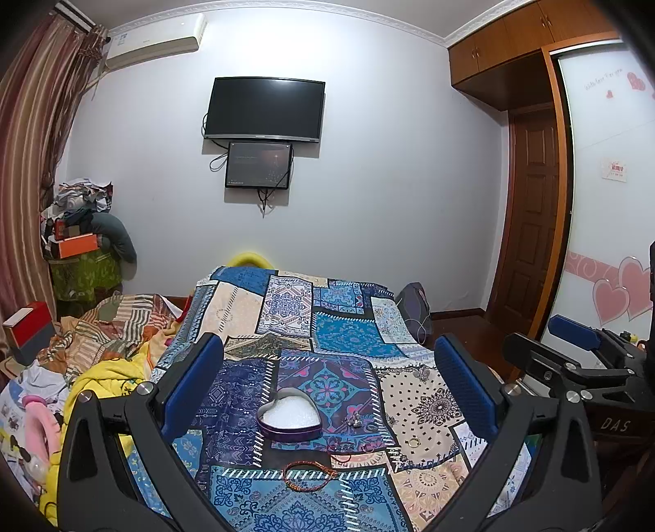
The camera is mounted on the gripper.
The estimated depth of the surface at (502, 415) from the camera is 6 cm.
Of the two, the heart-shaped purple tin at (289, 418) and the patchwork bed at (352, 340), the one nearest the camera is the heart-shaped purple tin.
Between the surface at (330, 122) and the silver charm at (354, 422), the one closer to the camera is the silver charm at (354, 422).
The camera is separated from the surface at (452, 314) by 209 cm.
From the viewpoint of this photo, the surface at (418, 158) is 166 cm away.
